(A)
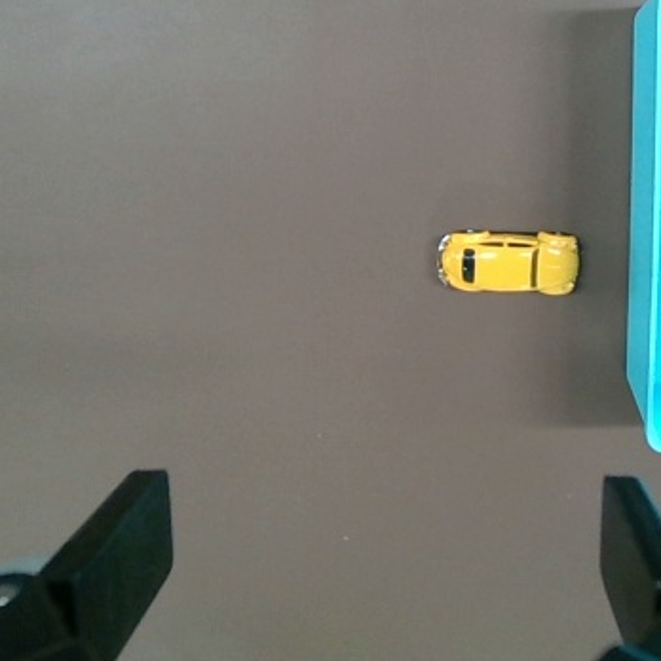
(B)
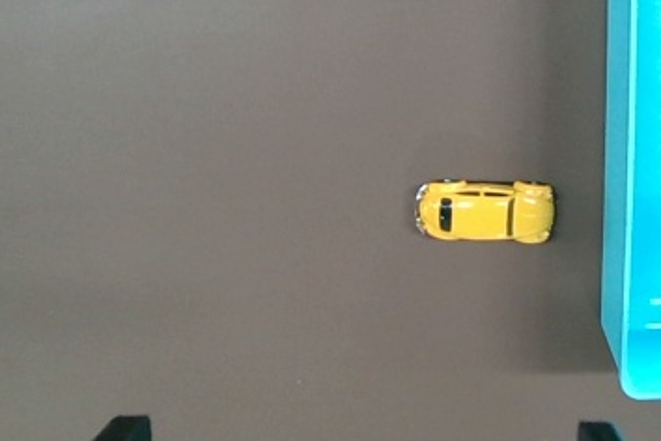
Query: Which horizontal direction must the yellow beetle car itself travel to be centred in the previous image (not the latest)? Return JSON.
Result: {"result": "left"}
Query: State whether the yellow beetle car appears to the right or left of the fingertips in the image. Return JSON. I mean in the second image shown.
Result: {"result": "right"}
